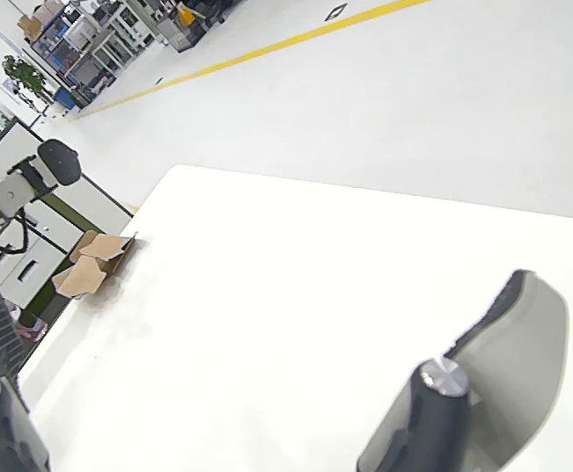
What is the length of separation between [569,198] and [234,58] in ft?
8.463

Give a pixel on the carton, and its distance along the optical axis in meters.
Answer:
(94, 261), 0.657 meters

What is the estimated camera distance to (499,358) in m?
0.081

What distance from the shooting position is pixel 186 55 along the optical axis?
12.726 feet

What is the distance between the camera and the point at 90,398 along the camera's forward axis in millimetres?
514

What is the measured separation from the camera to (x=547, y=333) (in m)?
0.082

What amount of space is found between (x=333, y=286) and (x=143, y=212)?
0.493m

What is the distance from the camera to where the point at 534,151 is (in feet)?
3.754

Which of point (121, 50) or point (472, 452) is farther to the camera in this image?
point (121, 50)

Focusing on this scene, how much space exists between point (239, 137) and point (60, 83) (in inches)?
139.90

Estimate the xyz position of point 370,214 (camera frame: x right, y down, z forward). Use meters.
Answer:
(0.081, -0.023, 0.419)

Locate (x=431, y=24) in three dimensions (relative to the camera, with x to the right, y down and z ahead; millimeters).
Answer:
(614, -901, 1828)

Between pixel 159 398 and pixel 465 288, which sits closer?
pixel 465 288

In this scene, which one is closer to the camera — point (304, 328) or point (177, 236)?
point (304, 328)

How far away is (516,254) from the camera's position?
0.306 meters

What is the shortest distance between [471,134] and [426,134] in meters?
0.159

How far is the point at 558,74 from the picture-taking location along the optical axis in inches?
49.50

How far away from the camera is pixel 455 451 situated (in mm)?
68
